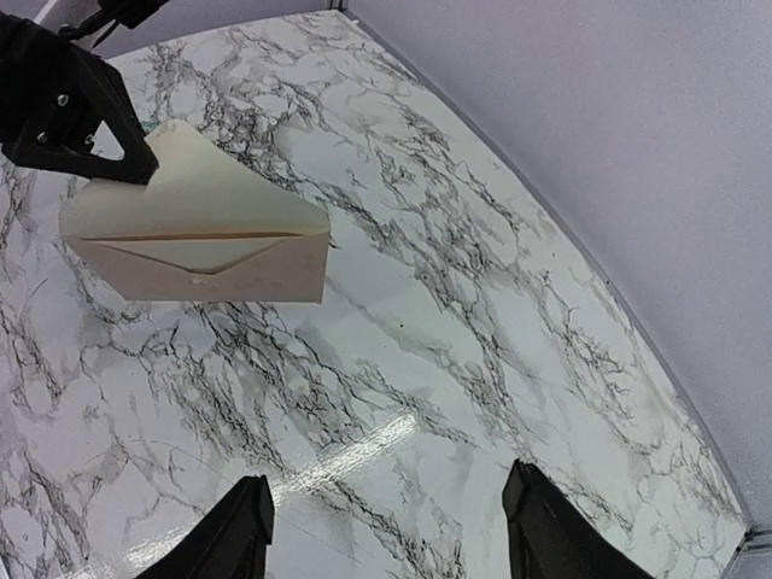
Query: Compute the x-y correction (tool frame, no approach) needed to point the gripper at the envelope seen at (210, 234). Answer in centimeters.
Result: Jog 8.2 centimeters to the left and 2.6 centimeters up.
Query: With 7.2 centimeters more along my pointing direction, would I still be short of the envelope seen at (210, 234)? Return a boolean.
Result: true
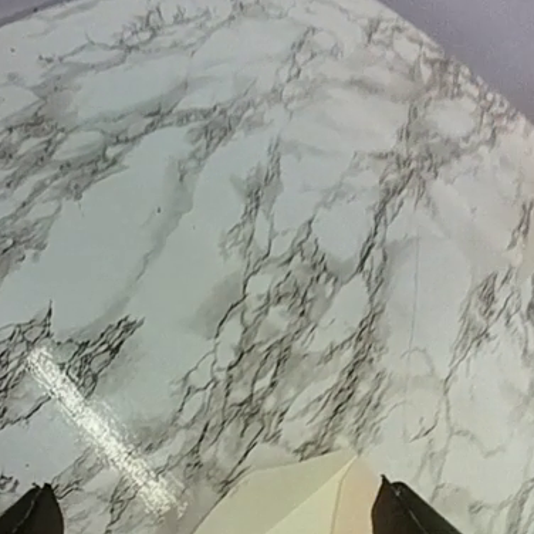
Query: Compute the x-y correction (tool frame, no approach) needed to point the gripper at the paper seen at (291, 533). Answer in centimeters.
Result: Jog 4.4 centimeters to the right and 15.6 centimeters down.
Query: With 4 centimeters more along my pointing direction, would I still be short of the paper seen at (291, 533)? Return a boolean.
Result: true
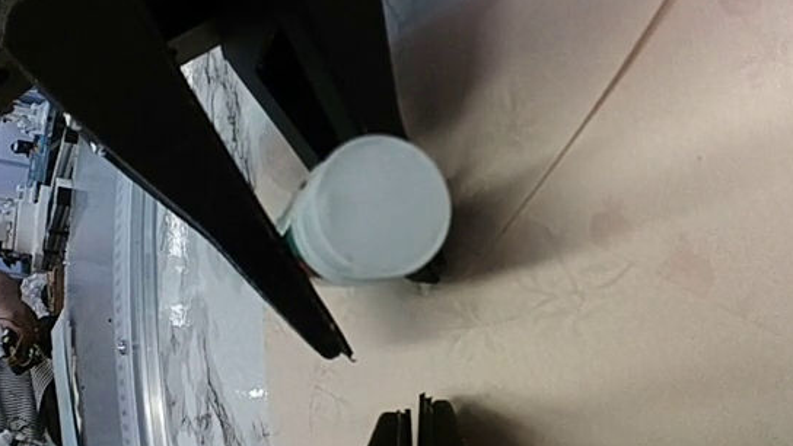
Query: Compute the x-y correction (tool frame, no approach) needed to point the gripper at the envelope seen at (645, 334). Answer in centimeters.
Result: Jog 3.7 centimeters to the right and 3.5 centimeters up.
